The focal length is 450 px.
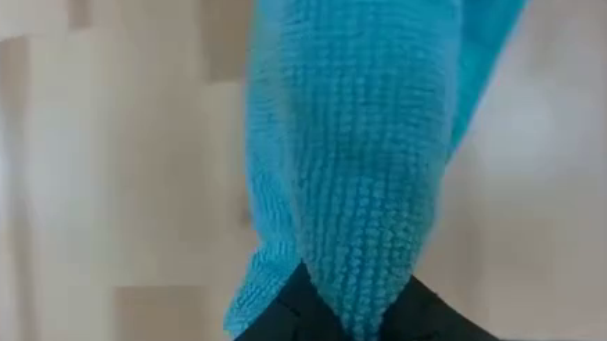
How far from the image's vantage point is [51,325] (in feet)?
0.582

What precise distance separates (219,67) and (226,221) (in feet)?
0.185

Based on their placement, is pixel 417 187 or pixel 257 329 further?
pixel 417 187

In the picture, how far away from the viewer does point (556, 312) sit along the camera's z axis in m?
0.147

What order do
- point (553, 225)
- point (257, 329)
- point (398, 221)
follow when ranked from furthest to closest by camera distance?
point (553, 225) → point (398, 221) → point (257, 329)

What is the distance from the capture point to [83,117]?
6.91 inches

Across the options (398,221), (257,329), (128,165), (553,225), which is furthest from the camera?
(128,165)

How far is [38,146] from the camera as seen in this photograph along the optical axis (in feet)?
0.589

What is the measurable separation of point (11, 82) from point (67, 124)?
1.27 inches

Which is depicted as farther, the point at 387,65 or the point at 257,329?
the point at 387,65

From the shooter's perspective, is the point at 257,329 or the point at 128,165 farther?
the point at 128,165

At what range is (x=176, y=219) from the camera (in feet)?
0.554

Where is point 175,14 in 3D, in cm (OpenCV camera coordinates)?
(-4.8, -5.8, 16.9)

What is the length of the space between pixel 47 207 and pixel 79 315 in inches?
1.78

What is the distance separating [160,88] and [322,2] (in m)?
0.102

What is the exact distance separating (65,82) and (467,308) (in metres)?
0.172

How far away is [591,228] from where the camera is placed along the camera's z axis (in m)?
0.145

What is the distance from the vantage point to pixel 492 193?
0.493 feet

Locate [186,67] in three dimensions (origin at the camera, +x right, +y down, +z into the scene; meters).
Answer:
(-0.044, -0.038, 0.168)

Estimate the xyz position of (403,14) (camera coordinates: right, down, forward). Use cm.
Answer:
(1.9, -2.9, 8.7)

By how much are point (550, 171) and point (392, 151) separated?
3.50 inches

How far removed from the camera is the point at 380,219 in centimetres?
8.4

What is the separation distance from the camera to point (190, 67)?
16.8cm
